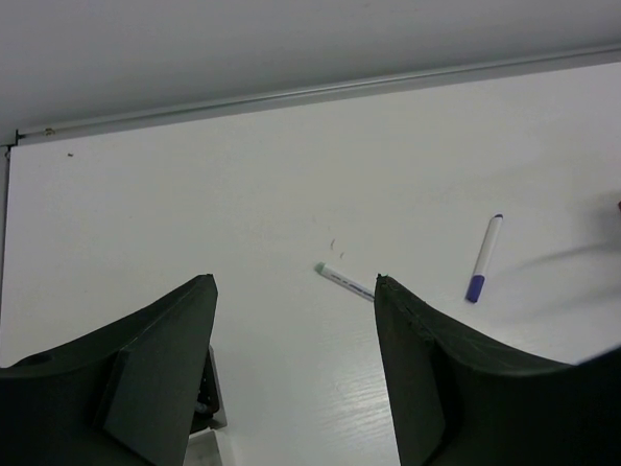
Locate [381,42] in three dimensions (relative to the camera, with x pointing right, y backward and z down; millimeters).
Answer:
(104, -599, -280)

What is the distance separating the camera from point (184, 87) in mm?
569

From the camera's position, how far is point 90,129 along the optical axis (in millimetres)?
543

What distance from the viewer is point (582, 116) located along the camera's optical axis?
60.4cm

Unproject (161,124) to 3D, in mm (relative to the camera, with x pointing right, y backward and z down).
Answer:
(-200, -546, -145)

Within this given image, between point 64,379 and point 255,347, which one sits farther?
point 255,347

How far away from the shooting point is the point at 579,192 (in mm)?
536

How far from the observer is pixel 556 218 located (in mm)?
513

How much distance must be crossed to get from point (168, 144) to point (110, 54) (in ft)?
0.422

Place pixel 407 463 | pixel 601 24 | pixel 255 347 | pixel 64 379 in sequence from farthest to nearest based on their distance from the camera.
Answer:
pixel 601 24 → pixel 255 347 → pixel 407 463 → pixel 64 379

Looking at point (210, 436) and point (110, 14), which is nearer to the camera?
point (210, 436)

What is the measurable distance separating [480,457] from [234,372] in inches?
14.29

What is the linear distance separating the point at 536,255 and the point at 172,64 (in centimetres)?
51.8

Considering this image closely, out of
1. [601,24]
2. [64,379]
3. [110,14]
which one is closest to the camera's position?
[64,379]

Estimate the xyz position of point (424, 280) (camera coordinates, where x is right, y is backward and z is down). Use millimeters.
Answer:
(128, -459, 53)

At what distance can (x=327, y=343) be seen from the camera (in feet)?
1.371

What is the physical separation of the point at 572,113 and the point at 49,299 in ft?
2.392

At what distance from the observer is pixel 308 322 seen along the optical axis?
426mm

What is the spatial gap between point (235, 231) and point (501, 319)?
0.311 meters

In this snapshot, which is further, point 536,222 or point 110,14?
point 536,222

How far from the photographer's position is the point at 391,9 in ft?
1.832

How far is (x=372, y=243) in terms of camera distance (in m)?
0.476

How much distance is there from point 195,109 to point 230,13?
0.137 m
